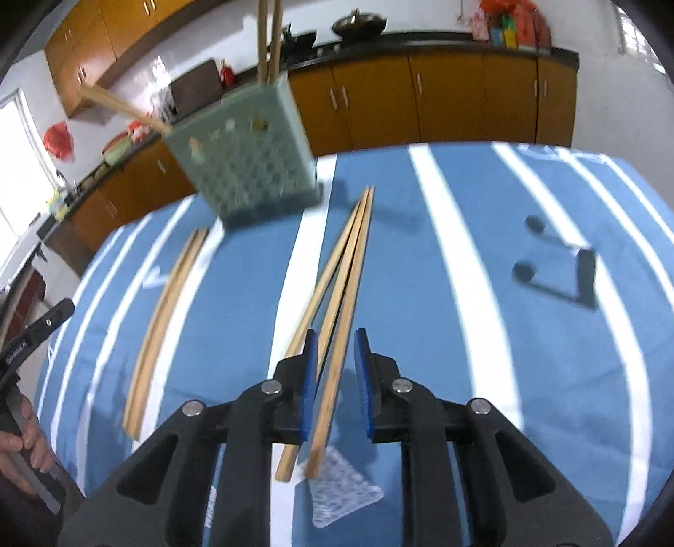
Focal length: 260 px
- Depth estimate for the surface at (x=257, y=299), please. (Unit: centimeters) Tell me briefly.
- The surface at (x=257, y=299) sits 21.4 cm from the camera.
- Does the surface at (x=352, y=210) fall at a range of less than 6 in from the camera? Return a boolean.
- false
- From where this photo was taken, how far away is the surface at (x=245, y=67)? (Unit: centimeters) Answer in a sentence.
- The surface at (x=245, y=67) appears at a camera distance of 129.9 cm.
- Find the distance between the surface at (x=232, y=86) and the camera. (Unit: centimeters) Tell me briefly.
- The depth of the surface at (x=232, y=86) is 124.2 cm.
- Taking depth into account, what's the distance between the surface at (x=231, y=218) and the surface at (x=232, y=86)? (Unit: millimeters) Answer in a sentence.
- The direct distance between the surface at (x=231, y=218) and the surface at (x=232, y=86) works out to 1582 mm.
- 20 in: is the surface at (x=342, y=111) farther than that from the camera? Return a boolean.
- true
